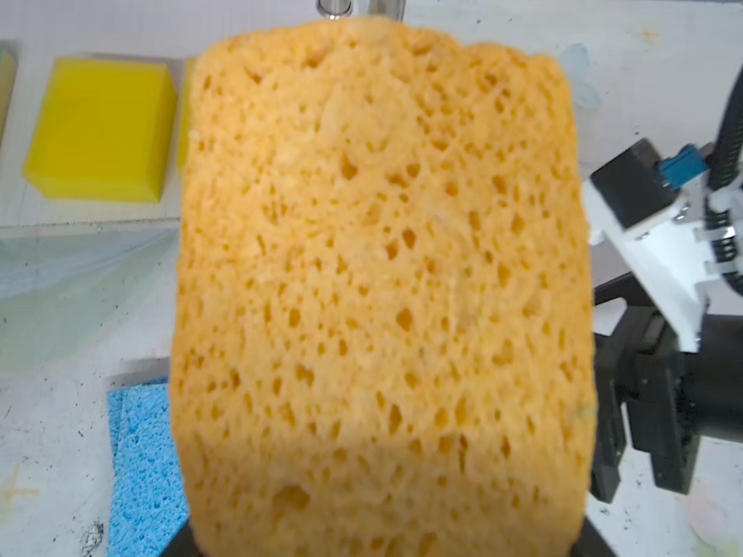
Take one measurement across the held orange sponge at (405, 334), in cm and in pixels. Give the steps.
Physical span ≈ 6.5 cm
Opposite edges: (175, 334), (590, 334)
Span in the image = 590 - 175 = 415 px
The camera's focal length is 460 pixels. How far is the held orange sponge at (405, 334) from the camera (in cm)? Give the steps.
Depth = focal length × physical span / span in the image = 460 × 6.5 / 415 = 7.2 cm
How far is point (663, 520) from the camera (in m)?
0.34
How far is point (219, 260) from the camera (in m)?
0.07
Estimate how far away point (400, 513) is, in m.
0.07
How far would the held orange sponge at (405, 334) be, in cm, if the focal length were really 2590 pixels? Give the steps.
Depth = focal length × physical span / span in the image = 2590 × 6.5 / 415 = 40.6 cm
